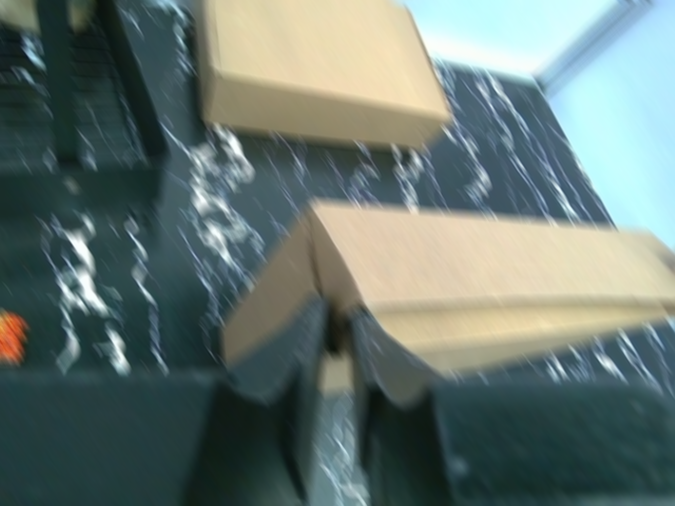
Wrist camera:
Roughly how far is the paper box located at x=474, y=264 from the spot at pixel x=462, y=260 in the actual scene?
0.2 inches
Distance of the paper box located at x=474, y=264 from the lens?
6.6 inches
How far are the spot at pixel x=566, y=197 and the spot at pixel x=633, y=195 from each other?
6.2 inches
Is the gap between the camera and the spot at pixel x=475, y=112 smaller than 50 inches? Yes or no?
yes
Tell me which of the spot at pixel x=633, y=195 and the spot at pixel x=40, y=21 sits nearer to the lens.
the spot at pixel x=40, y=21
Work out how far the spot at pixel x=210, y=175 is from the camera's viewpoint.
14.4 inches
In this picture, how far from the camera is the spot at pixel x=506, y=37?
25.7 inches
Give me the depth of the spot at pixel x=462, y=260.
6.6 inches
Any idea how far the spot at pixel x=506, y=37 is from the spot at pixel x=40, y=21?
26.5 inches
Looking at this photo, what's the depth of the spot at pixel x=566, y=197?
23.8 inches
